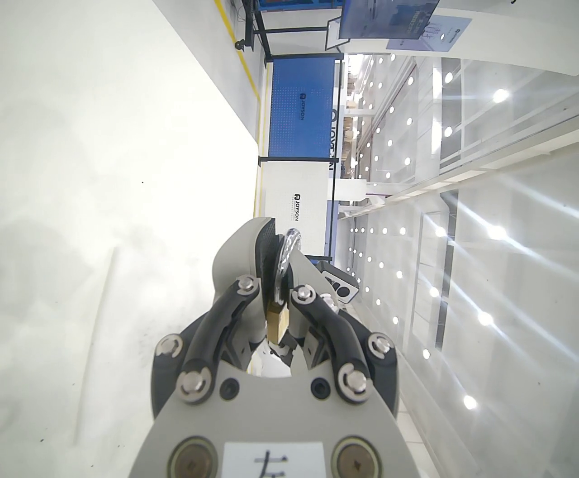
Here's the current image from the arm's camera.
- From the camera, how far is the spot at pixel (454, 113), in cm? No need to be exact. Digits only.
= 501
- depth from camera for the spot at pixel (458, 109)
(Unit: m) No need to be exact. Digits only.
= 4.87
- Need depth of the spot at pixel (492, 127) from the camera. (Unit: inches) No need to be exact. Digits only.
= 167
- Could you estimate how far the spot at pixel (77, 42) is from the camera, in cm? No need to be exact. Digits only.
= 15
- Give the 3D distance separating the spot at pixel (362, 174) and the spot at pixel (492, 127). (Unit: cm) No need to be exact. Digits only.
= 353
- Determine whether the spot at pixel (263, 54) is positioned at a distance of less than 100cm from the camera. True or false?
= false
